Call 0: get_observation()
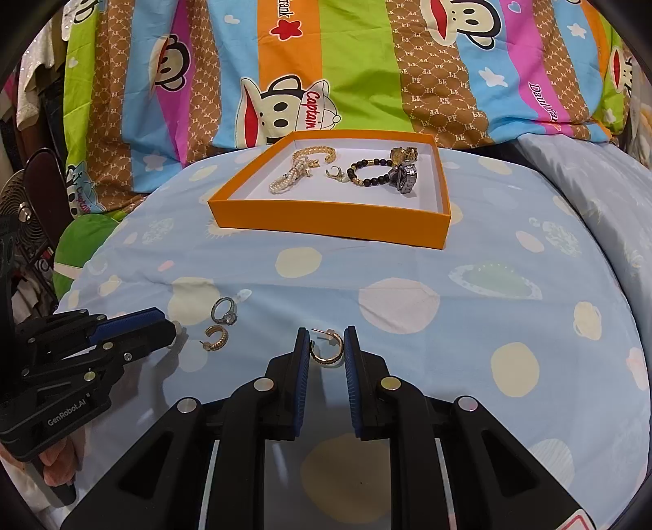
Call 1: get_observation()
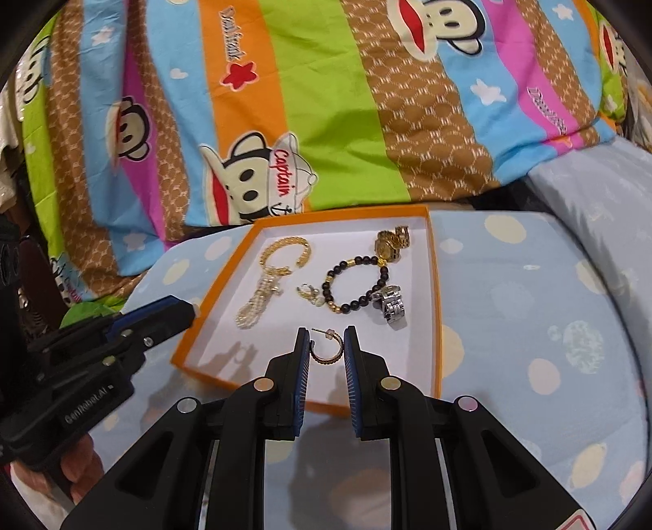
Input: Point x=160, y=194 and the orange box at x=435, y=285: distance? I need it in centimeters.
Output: 59.0 cm
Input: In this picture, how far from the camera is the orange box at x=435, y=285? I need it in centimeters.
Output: 17.8 cm
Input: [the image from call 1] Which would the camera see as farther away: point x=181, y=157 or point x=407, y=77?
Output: point x=181, y=157
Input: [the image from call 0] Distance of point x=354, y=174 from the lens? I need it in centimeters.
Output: 26.0 cm
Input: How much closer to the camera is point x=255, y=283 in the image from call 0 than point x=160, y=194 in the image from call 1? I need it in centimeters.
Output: 30.1 cm
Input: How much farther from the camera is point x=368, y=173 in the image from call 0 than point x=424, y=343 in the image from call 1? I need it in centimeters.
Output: 9.9 cm
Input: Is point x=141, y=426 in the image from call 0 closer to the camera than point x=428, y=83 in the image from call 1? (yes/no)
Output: yes
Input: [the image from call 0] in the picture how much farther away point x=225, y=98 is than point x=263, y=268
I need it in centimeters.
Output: 23.8 cm
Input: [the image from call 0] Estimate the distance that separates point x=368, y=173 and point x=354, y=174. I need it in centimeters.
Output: 2.1 cm
